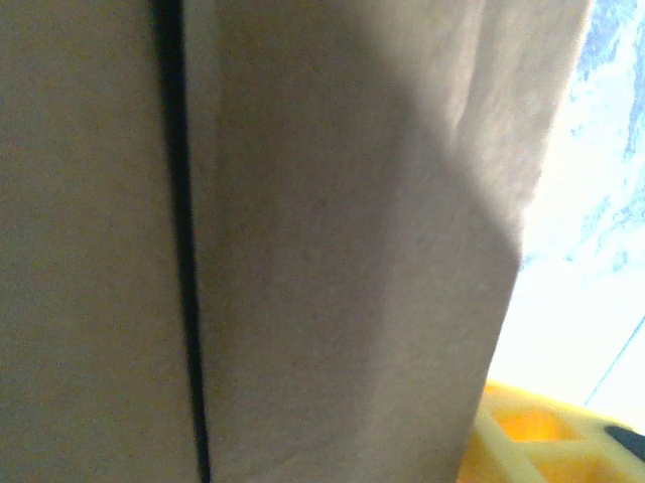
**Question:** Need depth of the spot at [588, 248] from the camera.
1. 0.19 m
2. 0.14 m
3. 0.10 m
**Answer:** 1.

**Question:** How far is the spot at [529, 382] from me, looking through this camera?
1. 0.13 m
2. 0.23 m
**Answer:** 2.

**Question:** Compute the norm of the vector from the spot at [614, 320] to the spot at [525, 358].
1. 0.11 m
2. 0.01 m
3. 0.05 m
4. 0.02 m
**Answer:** 3.

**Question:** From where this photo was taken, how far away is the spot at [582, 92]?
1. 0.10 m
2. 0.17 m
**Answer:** 2.

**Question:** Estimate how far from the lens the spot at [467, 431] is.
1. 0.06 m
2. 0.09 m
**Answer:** 1.

